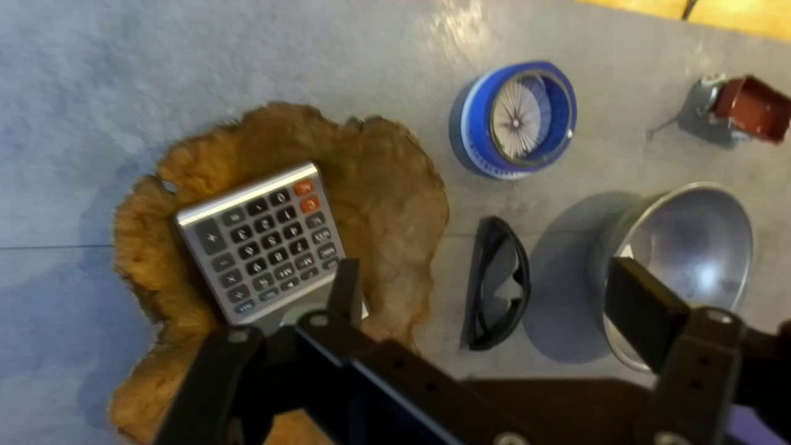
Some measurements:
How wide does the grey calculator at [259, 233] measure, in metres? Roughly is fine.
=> The true width of the grey calculator at [259, 233] is 0.11 metres.
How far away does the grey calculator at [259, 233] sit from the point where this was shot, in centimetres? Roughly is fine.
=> In this image, the depth of the grey calculator at [259, 233] is roughly 34 centimetres.
